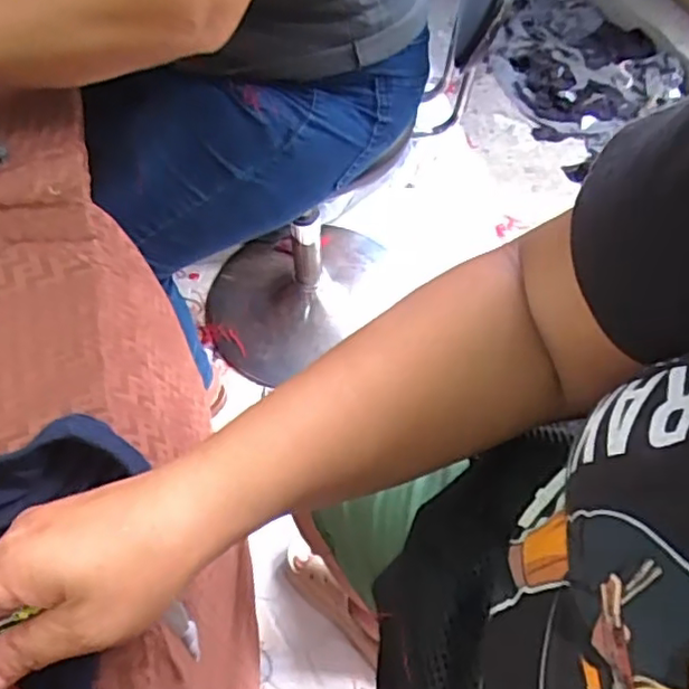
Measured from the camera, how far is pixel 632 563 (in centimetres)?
21.0

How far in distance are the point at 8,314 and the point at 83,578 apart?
263 mm

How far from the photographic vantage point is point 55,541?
256 millimetres

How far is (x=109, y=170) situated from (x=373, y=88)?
0.29 meters

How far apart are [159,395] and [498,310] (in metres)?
0.26

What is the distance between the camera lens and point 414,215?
4.859 feet

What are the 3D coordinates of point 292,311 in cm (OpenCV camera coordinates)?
(-9.2, -5.9, 119.9)

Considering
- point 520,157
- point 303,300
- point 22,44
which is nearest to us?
point 22,44

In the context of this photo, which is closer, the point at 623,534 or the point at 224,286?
the point at 623,534

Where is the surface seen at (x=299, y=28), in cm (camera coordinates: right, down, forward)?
(-4.5, -31.6, 66.0)

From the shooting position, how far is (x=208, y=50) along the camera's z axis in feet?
1.76

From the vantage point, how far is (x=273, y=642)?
0.96 m

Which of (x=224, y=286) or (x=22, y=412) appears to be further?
(x=224, y=286)

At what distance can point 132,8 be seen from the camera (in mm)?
476

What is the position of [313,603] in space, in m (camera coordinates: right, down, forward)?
(-0.045, 0.362, 0.984)

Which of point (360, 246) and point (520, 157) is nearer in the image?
point (360, 246)

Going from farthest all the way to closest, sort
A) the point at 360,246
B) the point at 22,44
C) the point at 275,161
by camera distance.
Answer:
the point at 360,246
the point at 275,161
the point at 22,44

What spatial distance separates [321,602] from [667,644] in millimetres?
825

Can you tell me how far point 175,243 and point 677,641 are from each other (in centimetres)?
65.0

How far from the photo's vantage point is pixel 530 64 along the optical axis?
1746 millimetres

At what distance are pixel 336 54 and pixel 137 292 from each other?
1.129 ft

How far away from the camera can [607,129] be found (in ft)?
4.96

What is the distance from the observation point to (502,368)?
0.32m
